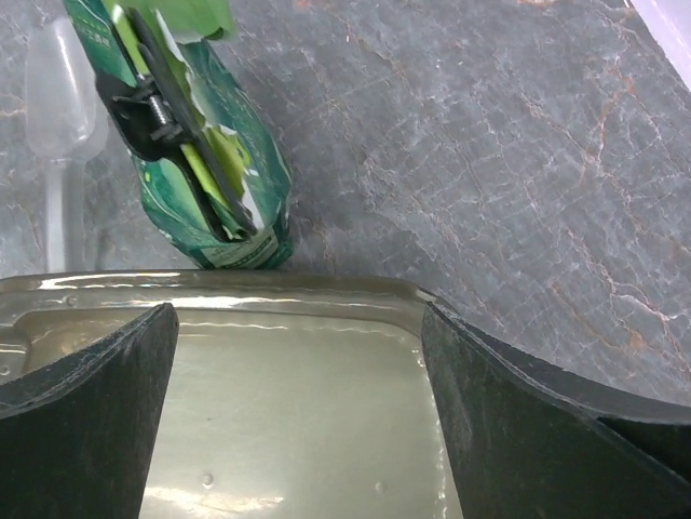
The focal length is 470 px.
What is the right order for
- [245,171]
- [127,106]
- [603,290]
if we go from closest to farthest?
[127,106] < [245,171] < [603,290]

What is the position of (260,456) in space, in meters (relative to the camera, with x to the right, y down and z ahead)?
(-0.059, 0.137, 0.317)

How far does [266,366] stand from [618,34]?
0.40 metres

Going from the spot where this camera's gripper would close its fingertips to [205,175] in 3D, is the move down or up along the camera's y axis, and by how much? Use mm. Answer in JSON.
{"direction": "up", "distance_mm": 48}

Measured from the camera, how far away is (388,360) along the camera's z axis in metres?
0.34

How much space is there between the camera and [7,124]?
1.258ft

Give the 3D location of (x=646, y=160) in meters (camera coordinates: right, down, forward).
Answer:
(0.234, -0.077, 0.384)

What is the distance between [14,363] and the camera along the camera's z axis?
26.4 cm

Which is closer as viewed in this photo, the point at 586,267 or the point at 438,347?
the point at 438,347

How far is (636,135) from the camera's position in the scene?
0.39 m

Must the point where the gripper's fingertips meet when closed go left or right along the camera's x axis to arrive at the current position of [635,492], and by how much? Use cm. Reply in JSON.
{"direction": "right", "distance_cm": 5.2}

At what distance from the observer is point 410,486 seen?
1.033ft

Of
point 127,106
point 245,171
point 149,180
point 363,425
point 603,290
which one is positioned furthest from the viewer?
point 603,290

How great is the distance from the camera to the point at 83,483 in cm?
8.3

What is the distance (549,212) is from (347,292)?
19.7 centimetres

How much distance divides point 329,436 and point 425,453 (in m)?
0.07

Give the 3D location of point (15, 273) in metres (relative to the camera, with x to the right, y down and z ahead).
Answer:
(-0.266, 0.011, 0.350)

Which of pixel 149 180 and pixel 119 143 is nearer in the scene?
pixel 149 180

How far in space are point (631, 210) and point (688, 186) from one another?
4.9 cm

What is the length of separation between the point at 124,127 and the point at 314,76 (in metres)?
0.27

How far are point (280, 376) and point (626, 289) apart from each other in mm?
260

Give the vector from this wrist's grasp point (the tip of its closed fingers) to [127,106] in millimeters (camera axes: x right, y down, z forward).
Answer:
(-61, -72, 9)

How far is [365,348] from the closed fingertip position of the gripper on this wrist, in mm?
197

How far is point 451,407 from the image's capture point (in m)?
0.12

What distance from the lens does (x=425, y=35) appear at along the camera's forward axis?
0.41m

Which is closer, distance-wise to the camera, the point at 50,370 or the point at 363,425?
the point at 50,370

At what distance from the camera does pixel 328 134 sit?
0.39 m
